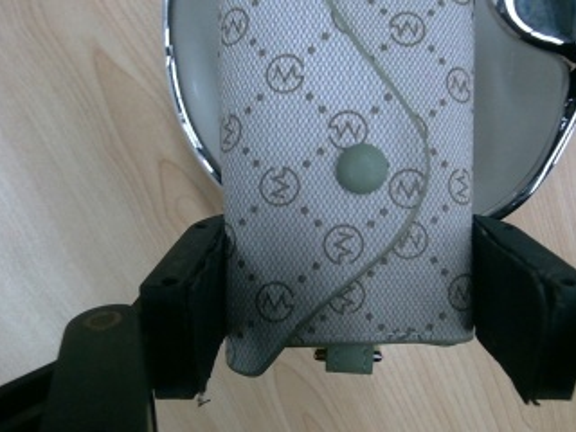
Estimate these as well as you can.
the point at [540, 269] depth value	67 millimeters
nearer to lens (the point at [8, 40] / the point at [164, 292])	the point at [164, 292]
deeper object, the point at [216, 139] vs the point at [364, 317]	the point at [216, 139]
